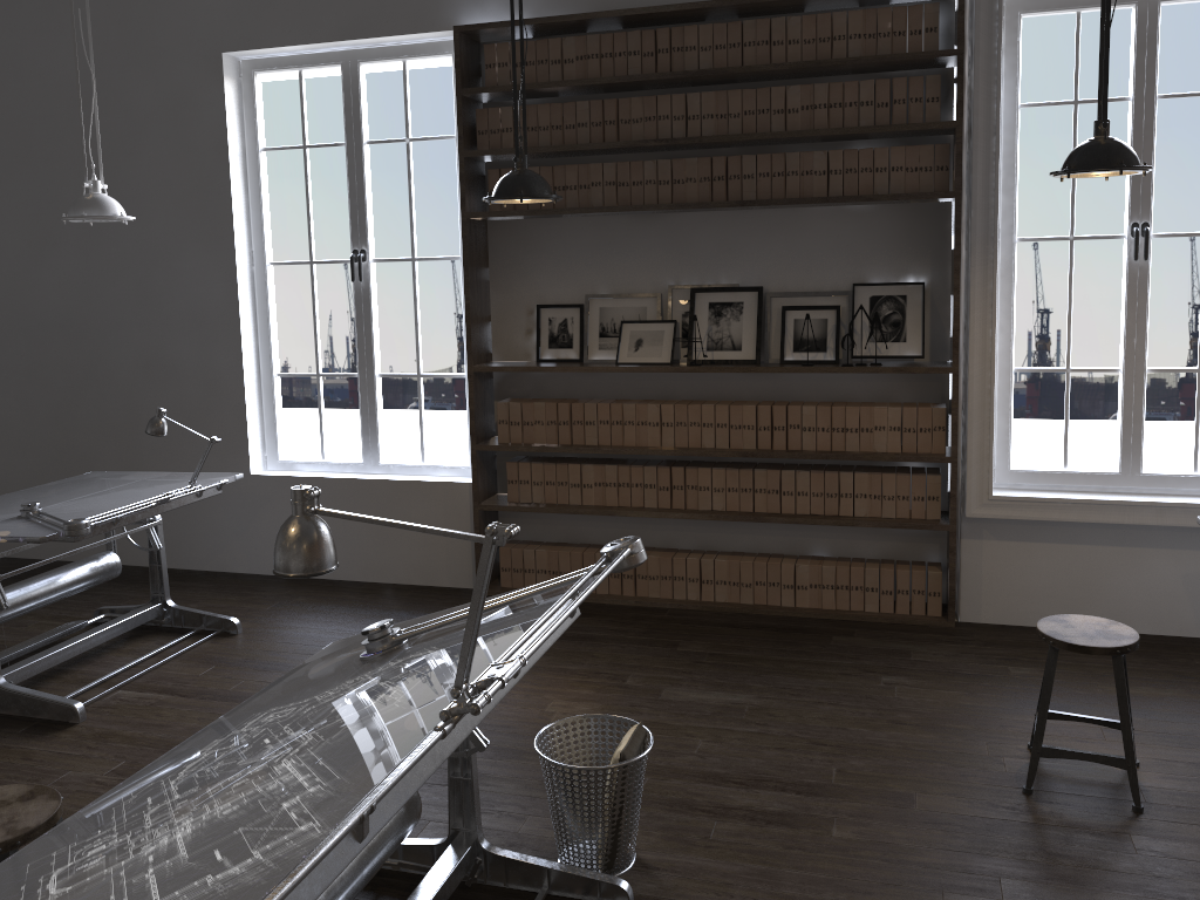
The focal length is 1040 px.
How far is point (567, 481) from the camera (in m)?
5.58
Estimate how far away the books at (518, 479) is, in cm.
568.4
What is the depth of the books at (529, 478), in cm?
566.4
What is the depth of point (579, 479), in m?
5.55
